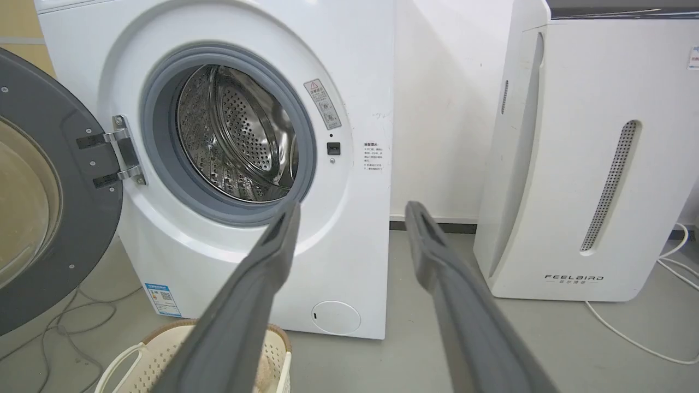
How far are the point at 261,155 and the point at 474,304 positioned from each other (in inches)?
35.17

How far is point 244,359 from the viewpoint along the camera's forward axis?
6.0 centimetres

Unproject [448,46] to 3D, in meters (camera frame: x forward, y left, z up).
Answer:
(0.810, -0.300, 0.447)

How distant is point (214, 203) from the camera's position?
0.574 meters

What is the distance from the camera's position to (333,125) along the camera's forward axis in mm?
441

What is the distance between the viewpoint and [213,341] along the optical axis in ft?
0.190

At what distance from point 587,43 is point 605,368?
669 millimetres

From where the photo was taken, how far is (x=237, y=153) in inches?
35.98

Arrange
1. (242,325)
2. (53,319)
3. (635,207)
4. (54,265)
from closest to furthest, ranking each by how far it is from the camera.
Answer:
(242,325) → (54,265) → (635,207) → (53,319)

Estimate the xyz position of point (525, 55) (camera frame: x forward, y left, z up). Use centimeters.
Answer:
(54.3, -36.2, 28.5)

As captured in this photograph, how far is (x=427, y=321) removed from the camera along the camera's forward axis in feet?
2.281

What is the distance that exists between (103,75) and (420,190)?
2.966ft

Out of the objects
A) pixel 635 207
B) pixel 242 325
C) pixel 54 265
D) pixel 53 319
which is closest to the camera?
pixel 242 325

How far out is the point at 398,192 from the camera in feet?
3.290

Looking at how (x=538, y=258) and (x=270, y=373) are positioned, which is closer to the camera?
(x=270, y=373)

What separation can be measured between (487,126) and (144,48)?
2.976 ft

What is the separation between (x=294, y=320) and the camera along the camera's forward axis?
0.632 meters

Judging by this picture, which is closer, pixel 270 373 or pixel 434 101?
pixel 270 373

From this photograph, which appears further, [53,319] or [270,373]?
[53,319]

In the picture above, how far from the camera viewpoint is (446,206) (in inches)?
39.66

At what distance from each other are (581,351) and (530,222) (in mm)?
319

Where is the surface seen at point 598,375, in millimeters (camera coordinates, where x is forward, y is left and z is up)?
(538, -530, -388)

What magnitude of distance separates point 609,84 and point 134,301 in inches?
50.82
